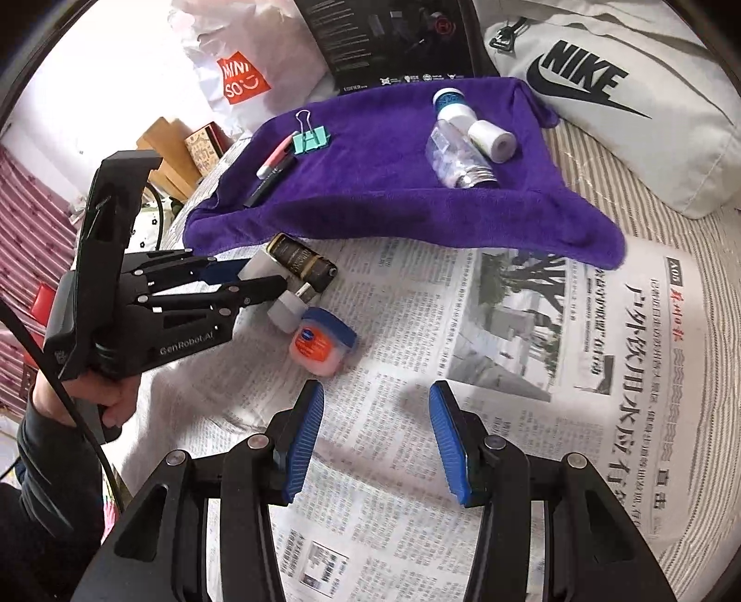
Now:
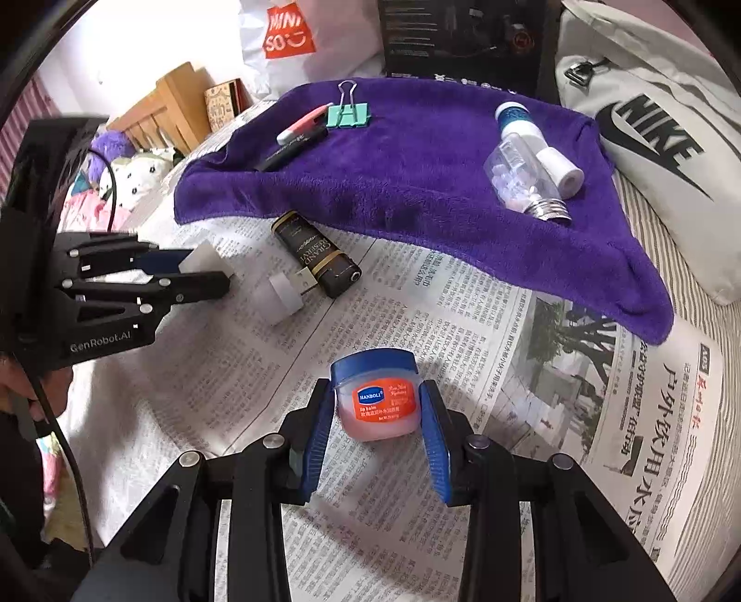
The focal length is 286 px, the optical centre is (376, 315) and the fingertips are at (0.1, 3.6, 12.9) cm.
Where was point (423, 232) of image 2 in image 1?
[382, 224]
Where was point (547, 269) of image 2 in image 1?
[484, 227]
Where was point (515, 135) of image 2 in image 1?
[442, 121]
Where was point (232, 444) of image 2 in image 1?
[260, 415]
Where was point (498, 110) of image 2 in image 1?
[434, 99]
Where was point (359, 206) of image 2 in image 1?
[329, 217]
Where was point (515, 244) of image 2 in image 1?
[454, 214]
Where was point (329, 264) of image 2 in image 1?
[312, 267]
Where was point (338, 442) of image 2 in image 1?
[337, 398]
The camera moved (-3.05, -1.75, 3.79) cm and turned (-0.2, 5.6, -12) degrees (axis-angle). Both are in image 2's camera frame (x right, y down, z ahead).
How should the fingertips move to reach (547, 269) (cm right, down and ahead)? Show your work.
In image 1: (484, 227)
Lens distortion: too large to triangulate
Depth ≈ 12.7 cm
Right of the camera ≈ 8.8 cm
Down from the camera ≈ -2.4 cm
From the fingertips = (right, down, depth) − fingertips = (8.8, -2.4, 12.7) − (0.1, 3.6, 12.9) = (8.7, -6.0, -0.2) cm
Would closing now pinch that exact spot? no
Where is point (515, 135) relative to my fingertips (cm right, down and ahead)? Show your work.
In image 1: (442, 121)
Lens distortion: too large to triangulate
Depth ≈ 14.7 cm
Right of the camera ≈ 9.3 cm
Down from the camera ≈ -12.1 cm
From the fingertips = (right, down, depth) − fingertips = (9.3, -12.1, 14.7) − (0.1, 3.6, 12.9) = (9.2, -15.7, 1.8) cm
Would closing now pinch that exact spot? no
